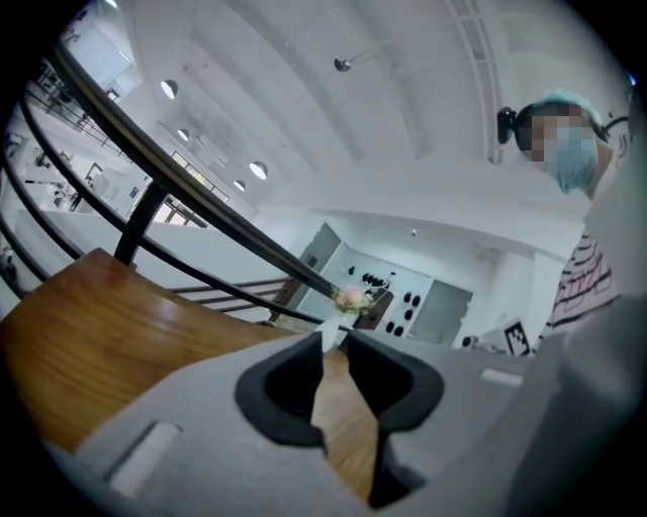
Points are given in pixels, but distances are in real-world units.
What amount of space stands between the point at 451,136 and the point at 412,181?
1.282 m

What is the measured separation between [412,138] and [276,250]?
136.66 inches

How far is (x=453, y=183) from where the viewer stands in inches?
71.21

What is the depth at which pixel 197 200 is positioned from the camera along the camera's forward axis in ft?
1.242

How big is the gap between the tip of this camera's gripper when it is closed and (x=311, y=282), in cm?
70.3

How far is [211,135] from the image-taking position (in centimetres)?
375.5

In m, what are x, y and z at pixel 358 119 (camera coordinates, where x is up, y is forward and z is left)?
(3.101, 2.696, -0.665)

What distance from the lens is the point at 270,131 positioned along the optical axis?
378.6 cm

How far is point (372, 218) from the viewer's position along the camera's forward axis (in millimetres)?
2593

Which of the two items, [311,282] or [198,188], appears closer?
[198,188]

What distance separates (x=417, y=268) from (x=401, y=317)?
4.626 feet

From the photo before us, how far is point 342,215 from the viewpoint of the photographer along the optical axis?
3177 millimetres

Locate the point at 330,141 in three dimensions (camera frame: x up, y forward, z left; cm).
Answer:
(315.1, 355.9, -3.9)

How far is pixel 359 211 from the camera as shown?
2652 millimetres

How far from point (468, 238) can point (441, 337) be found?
9.146 ft

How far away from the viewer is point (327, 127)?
3.193m

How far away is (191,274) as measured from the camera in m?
0.436

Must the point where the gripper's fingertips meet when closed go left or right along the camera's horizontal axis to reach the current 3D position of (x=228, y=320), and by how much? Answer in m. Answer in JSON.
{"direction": "left", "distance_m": 0.353}

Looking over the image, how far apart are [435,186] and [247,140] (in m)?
5.748

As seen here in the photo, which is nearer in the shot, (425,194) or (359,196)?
(425,194)

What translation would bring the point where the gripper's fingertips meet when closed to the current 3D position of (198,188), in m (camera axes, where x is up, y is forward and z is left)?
(0.272, 0.259, 0.415)

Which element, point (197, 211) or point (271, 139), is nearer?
point (197, 211)

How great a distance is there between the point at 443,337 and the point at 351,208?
3.724 meters

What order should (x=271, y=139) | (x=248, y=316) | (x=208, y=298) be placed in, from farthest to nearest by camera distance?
1. (x=271, y=139)
2. (x=248, y=316)
3. (x=208, y=298)

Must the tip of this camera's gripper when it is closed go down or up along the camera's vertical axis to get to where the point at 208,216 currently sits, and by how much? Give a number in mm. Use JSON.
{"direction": "up", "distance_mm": 191}

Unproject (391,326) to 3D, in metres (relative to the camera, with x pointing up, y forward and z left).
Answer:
(-1.797, 3.607, -1.638)

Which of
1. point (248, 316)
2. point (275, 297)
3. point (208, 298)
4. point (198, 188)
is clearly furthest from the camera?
point (275, 297)
